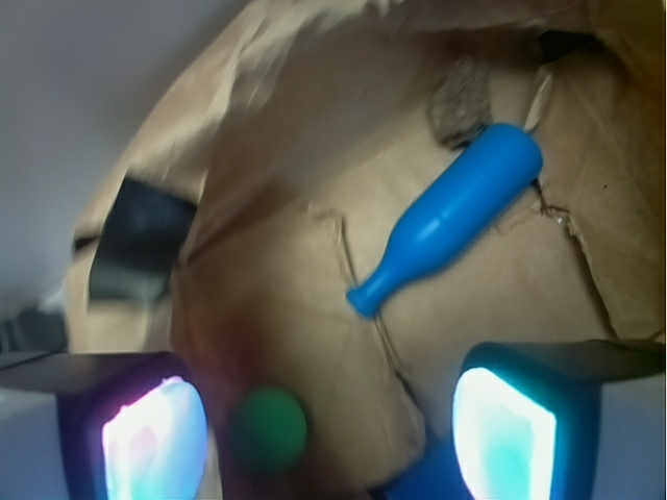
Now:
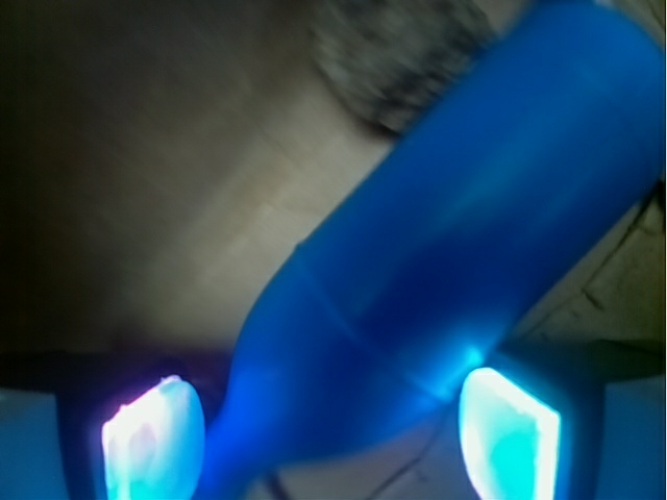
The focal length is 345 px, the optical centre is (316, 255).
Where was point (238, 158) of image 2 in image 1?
[380, 142]
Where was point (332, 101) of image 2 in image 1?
[425, 131]
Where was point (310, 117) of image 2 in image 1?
[414, 135]
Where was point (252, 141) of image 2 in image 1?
[388, 137]
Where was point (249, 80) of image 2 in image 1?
[395, 113]
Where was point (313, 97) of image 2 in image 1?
[418, 127]
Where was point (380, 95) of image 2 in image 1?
[444, 136]
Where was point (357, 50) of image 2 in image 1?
[441, 117]
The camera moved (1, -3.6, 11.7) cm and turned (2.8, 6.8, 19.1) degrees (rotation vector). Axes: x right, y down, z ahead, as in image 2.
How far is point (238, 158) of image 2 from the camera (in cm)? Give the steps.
Same point in image 1: (380, 142)
Lens distortion: small
With the camera's turn undone = (380, 142) rotated by (-2.8, -6.8, -19.1) degrees = (302, 153)
Disparity in x = 302 - 238 = 64 px
Pixels from centre = 302 - 316 = -14 px
Depth = (focal length × move right - pixels from centre × move ahead) / disparity = (345 × 1 - (-14) × 11.7) / 64 = (345 - (-163.8)) / 64 = 508.8 / 64 = 8.0 cm
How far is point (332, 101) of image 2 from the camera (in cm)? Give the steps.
Same point in image 1: (425, 131)
Lens distortion: small
With the camera's turn undone = (425, 131) rotated by (-2.8, -6.8, -19.1) degrees = (339, 131)
Disparity in y = 131 - 101 = 30 px
Pixels from centre = 131 - 255 = -124 px
Depth = (focal length × move down - pixels from centre × move ahead) / disparity = (345 × (-3.6) - (-124) × 11.7) / 30 = (-1242 - (-1450.8)) / 30 = 208.8 / 30 = 7.0 cm
